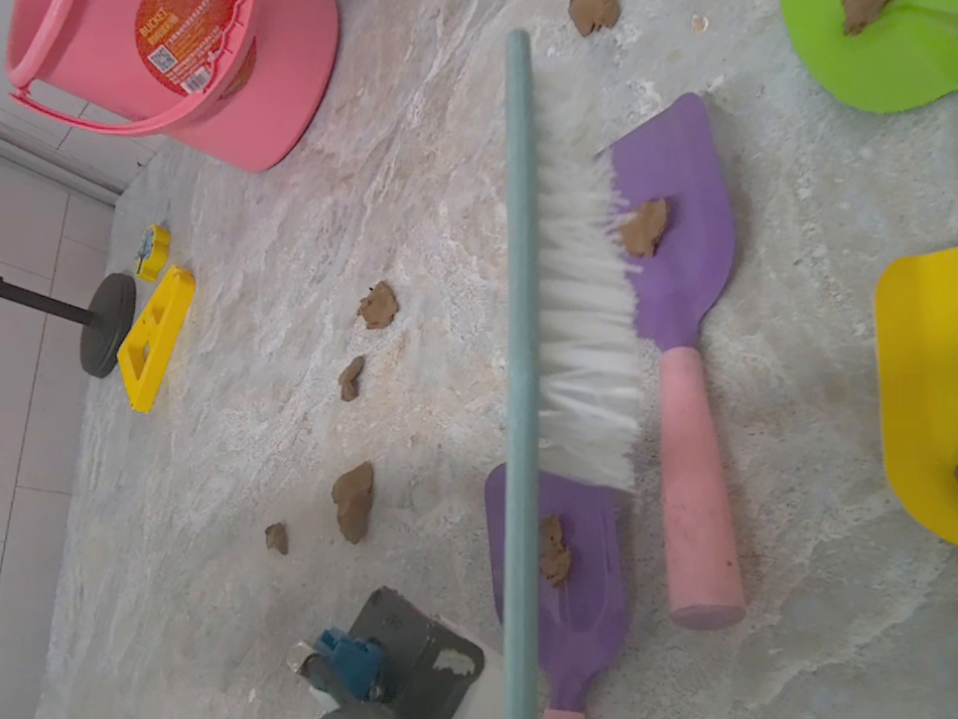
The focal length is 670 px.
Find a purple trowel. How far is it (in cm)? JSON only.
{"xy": [668, 154], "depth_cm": 28.9}
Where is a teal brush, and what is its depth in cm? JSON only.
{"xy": [569, 290], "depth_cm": 11.9}
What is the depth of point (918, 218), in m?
0.234
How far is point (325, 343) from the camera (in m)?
0.465
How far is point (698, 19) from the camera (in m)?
0.311
